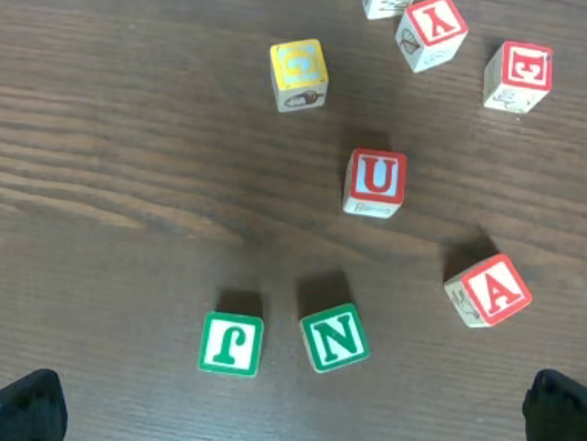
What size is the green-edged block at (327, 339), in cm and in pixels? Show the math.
True size ≈ 3.1 cm
Edges: (306, 347), (363, 328)
Size in the image = √((363 − 306)² + (347 − 328)²) = 60 px
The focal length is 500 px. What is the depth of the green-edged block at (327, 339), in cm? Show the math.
Depth = focal length × true size ÷ size in the image = 500 × 3.1 ÷ 60 = 25.8 cm
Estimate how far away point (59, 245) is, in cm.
29.7
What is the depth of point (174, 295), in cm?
29.1
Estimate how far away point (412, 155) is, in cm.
31.5
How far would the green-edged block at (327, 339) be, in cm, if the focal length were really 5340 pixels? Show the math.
Depth = focal length × true size ÷ size in the image = 5340 × 3.1 ÷ 60 = 275.9 cm
